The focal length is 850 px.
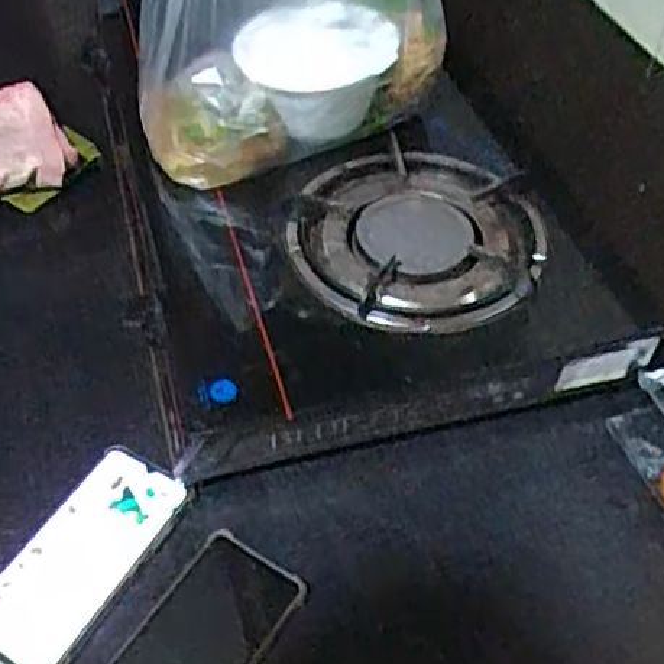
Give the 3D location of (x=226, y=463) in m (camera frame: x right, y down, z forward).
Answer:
(-0.076, 0.095, 0.617)

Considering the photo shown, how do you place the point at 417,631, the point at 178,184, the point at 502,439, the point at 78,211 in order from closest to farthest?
the point at 417,631
the point at 502,439
the point at 178,184
the point at 78,211

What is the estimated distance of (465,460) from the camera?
0.66 m

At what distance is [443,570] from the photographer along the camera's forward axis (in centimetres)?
62.7

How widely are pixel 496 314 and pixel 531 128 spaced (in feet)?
0.81

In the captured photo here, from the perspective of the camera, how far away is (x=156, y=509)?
0.61 metres

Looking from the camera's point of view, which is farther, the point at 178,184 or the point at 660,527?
the point at 178,184

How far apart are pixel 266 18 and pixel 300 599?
48.5cm

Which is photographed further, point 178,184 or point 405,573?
point 178,184

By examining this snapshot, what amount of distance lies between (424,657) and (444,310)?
24.4 cm

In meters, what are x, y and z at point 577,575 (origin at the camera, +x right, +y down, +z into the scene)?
(0.176, 0.174, 0.626)

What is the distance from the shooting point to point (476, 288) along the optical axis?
65.1 cm

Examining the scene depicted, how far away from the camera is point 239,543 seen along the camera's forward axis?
23.43 inches

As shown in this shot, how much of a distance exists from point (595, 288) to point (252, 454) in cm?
28.9

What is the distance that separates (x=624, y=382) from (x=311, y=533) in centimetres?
27.1

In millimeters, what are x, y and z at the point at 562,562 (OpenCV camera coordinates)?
(166, 166, 632)

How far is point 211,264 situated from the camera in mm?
811

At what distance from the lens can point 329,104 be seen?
27.38 inches

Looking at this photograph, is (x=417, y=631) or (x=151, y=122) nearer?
(x=417, y=631)

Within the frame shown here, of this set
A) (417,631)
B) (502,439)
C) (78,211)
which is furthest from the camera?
(78,211)

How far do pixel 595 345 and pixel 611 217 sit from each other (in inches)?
5.61

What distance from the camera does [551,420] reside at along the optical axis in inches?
26.49

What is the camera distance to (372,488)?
646 mm
